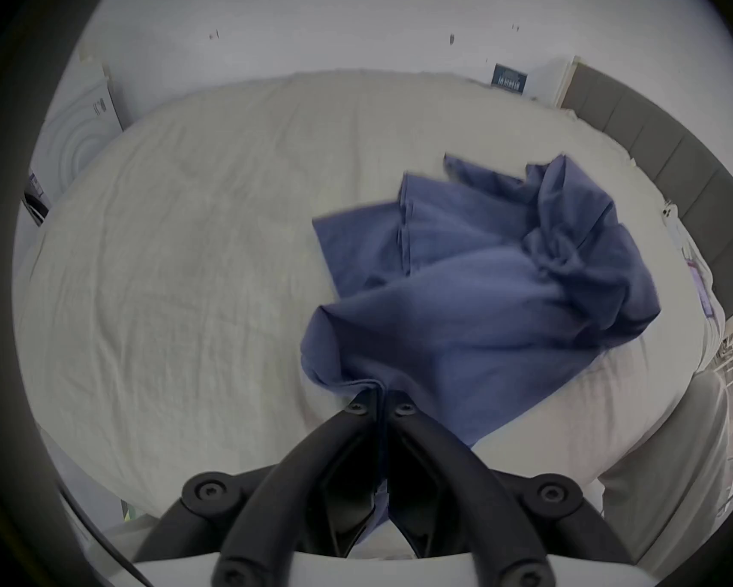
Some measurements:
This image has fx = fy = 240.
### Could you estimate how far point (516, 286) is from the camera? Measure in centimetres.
16.4

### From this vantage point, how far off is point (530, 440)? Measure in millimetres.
122

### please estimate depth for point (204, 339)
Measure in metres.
0.150

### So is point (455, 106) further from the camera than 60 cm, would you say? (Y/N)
N

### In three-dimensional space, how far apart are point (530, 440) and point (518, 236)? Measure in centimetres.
17.7

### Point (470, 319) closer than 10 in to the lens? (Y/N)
Y

